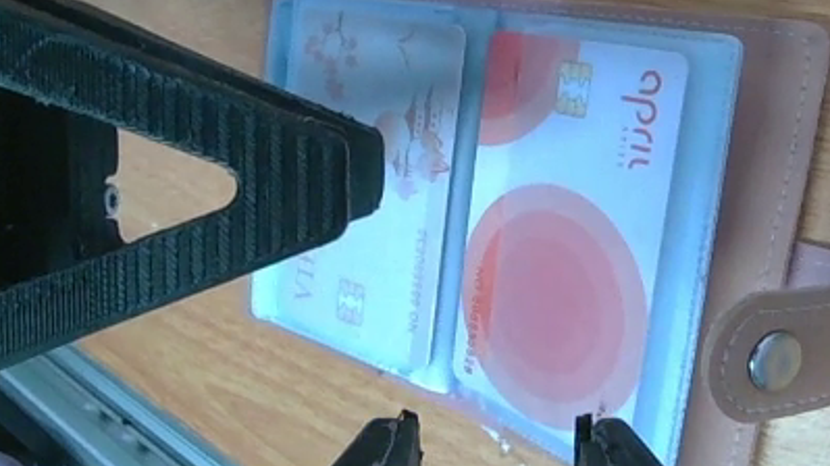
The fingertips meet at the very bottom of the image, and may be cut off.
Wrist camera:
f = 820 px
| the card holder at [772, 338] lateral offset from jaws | Right 4.2 cm. |
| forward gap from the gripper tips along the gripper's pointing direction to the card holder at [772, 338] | 3.1 cm. |
